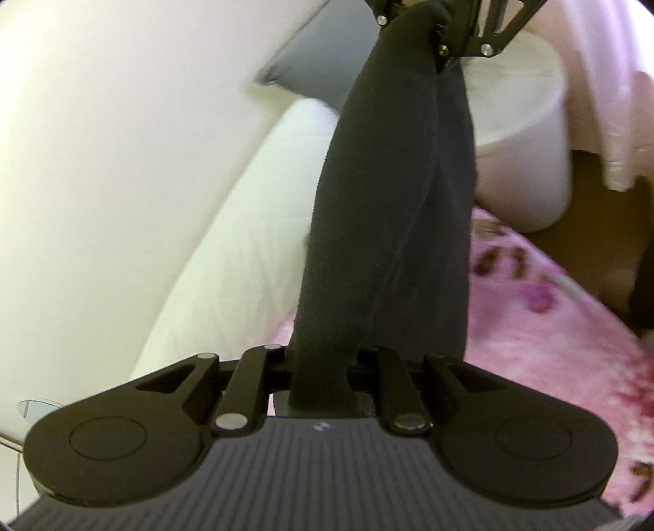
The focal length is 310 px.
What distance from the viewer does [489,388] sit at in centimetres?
7.1

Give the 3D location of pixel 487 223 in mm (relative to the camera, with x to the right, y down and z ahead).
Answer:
(285, -81, 474)

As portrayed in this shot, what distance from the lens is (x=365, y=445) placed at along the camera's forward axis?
5.5 centimetres

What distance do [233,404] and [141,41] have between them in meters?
0.763

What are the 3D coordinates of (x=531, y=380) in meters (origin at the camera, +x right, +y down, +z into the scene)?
(0.287, 0.153, 0.331)

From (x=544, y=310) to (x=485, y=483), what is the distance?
427 millimetres

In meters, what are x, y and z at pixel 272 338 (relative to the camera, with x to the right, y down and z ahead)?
(-0.133, 0.174, 0.754)

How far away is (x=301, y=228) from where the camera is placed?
66.3 centimetres

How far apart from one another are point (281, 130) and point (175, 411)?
687mm

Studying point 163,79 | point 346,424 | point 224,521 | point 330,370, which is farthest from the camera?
point 163,79

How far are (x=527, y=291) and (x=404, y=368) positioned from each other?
0.404 m

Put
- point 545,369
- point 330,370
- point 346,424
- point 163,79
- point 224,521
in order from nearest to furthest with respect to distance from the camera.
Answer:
point 224,521, point 346,424, point 330,370, point 545,369, point 163,79

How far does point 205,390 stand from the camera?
77 millimetres

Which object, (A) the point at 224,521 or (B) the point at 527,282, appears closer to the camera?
(A) the point at 224,521

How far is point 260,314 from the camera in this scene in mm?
732

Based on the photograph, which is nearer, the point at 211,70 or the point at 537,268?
the point at 537,268

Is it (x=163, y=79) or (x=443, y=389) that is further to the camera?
(x=163, y=79)

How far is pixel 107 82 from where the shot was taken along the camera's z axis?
45.5 cm

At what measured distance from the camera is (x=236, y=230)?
676mm

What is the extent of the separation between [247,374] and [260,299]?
644 millimetres

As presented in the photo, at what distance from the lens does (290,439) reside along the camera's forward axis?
57 mm

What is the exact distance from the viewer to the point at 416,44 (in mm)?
122

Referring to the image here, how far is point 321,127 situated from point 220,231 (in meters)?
0.335
